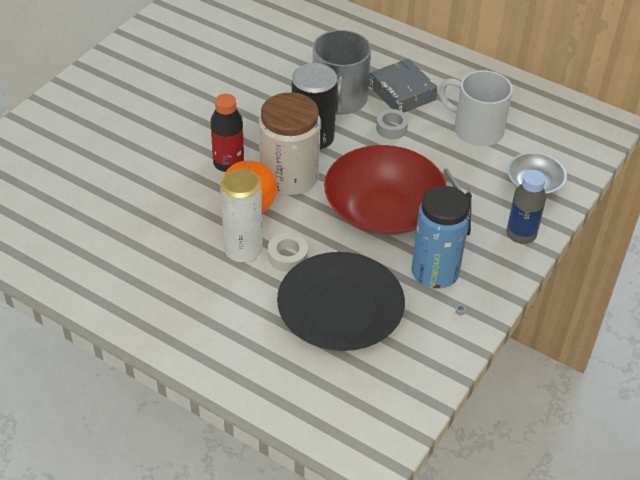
What's the spatial distance between the jar at (440, 236) and the can at (241, 215)?
Answer:
The distance of the jar at (440, 236) from the can at (241, 215) is about 0.26 m.
Can you tell how far the jar at (440, 236) is from the camera?
Answer:
The jar at (440, 236) sits 1.40 m from the camera.
Say the depth of the mug at (476, 114).
Answer:
From the look of it, the mug at (476, 114) is 1.64 m from the camera.
distance from camera to the bowl at (381, 188)?
Answer:
Along the camera's viewing axis, the bowl at (381, 188) is 1.61 m out.
